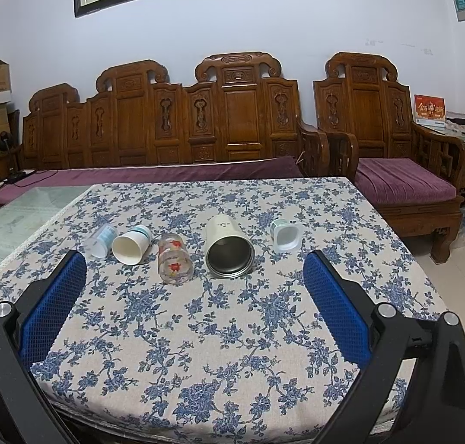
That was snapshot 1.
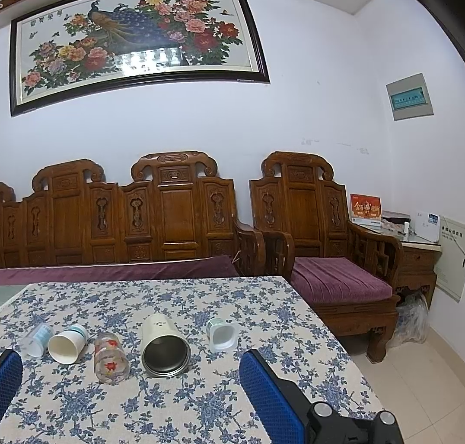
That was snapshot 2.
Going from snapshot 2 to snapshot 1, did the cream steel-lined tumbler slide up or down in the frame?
up

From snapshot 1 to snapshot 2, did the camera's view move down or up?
up

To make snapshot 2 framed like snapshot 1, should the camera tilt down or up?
down

